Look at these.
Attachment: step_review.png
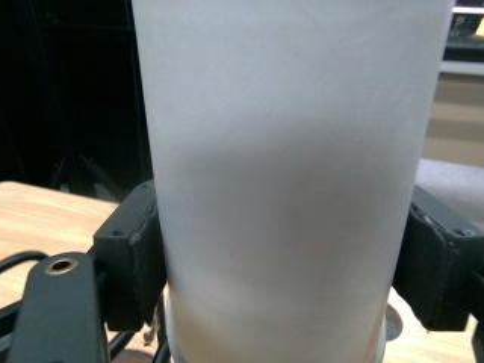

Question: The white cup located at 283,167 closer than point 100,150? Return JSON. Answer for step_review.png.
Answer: {"value": true}

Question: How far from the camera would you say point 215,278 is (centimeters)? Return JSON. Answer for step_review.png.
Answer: {"value_cm": 6.6}

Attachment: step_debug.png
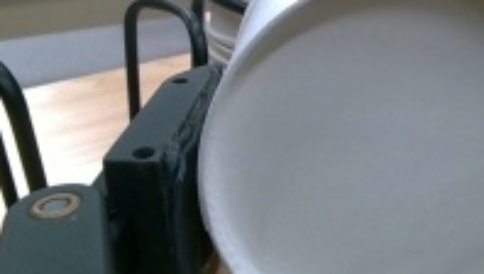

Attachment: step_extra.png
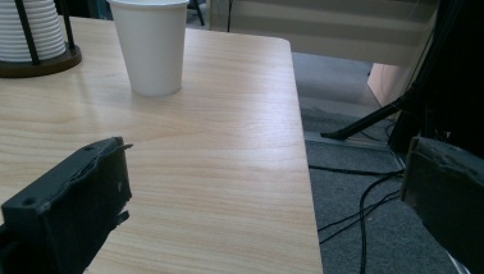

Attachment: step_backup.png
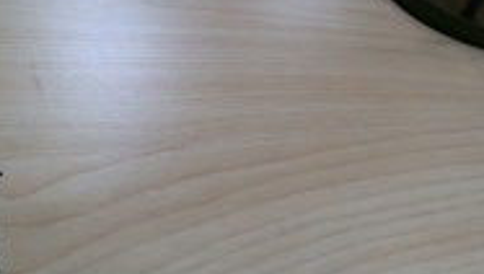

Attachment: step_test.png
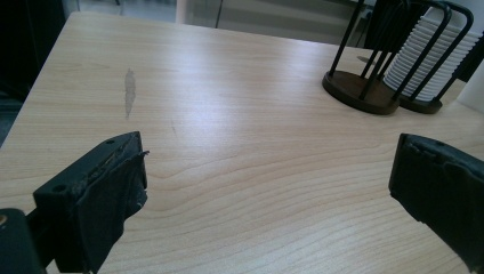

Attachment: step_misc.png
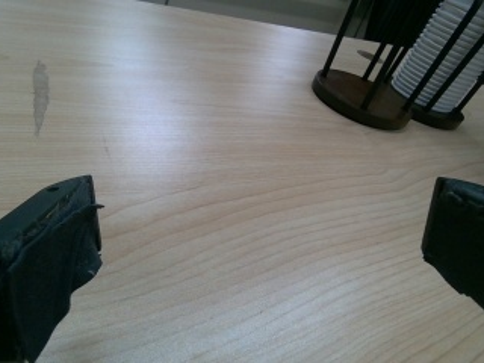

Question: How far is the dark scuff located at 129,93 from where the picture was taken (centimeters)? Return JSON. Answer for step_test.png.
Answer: {"value_cm": 23.3}

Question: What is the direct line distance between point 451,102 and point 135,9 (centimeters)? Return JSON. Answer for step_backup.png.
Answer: {"value_cm": 15.3}

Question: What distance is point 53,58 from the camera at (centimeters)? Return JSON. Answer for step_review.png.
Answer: {"value_cm": 117.0}

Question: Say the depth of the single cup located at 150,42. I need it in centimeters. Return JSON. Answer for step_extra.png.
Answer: {"value_cm": 24.9}

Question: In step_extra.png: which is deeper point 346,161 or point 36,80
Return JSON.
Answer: {"value": "point 346,161"}

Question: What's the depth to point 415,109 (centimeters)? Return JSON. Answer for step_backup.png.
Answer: {"value_cm": 25.4}

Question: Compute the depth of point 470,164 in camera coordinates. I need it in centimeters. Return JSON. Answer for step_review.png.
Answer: {"value_cm": 129.9}

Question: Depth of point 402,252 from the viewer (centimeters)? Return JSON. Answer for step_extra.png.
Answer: {"value_cm": 91.7}

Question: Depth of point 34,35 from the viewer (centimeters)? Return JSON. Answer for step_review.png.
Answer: {"value_cm": 111.3}

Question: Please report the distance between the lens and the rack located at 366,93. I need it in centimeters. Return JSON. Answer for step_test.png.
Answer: {"value_cm": 31.2}

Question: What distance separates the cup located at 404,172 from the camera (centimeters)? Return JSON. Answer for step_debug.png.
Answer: {"value_cm": 7.9}

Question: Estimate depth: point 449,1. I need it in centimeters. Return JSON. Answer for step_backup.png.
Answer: {"value_cm": 33.0}

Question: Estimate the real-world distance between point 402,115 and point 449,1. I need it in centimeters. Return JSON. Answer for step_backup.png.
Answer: {"value_cm": 11.9}

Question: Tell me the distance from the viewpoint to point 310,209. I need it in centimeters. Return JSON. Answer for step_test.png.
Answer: {"value_cm": 17.0}

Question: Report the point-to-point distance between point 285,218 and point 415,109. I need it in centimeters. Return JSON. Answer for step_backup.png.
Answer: {"value_cm": 10.4}

